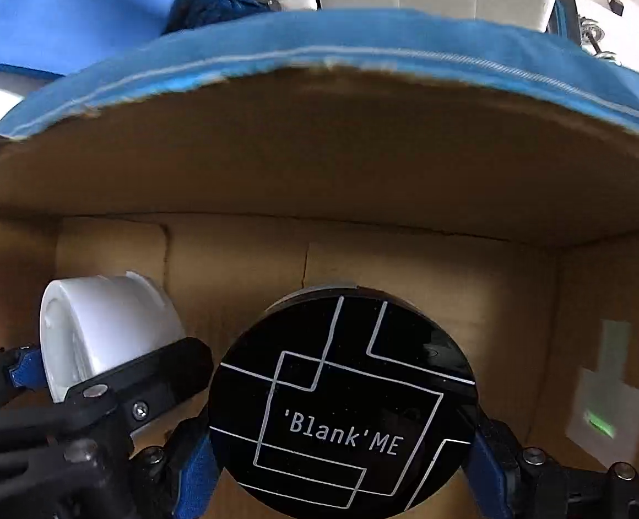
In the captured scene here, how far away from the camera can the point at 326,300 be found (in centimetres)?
8.4

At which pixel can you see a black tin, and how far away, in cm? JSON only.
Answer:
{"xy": [345, 414], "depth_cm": 8.4}

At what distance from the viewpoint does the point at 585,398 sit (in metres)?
0.093

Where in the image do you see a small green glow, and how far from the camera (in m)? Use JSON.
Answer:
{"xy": [601, 425], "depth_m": 0.078}

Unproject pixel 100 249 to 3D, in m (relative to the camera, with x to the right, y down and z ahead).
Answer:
(-0.133, -0.010, 0.174)

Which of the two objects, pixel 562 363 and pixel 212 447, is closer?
pixel 212 447

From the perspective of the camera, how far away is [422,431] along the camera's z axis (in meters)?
0.083

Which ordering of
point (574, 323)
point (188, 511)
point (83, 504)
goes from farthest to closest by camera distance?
point (574, 323) > point (188, 511) > point (83, 504)

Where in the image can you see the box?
(400,199)

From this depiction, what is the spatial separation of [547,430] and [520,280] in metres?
0.070

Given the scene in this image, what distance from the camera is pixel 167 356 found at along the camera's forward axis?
93mm

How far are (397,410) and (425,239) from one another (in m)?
0.073

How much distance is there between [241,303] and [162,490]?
9.6cm

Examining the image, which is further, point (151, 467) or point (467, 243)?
point (467, 243)

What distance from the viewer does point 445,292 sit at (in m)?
0.131

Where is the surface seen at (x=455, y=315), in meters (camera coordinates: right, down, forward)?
(0.056, 0.022, 0.130)

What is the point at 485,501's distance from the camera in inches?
2.60

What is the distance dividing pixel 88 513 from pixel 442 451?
0.309ft

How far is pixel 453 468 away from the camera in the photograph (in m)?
0.083

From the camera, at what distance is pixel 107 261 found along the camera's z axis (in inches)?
6.80
